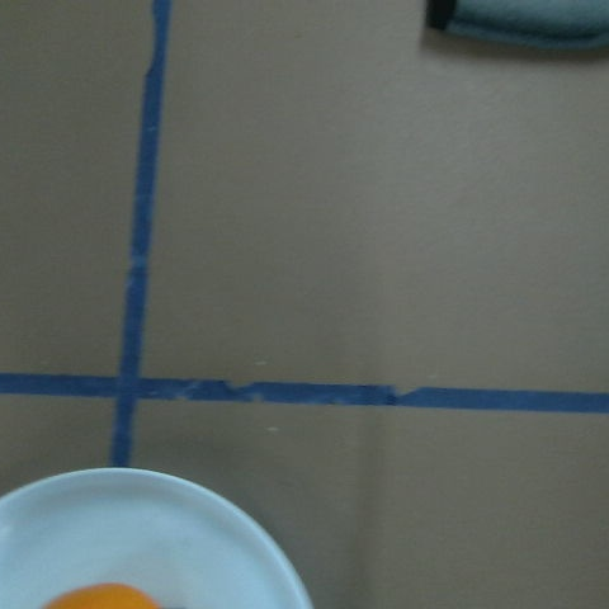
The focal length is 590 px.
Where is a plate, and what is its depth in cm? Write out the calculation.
Location: (152, 532)
Edges: (110, 468), (110, 580)
Apparent size = 580 - 468 = 112 px
Actual size ≈ 5.3 cm
Distance from the camera = focal length · actual size / apparent size = 590 · 5.3 / 112 = 27.9 cm
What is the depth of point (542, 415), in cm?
28.7
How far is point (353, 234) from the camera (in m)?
0.297
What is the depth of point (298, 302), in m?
0.290
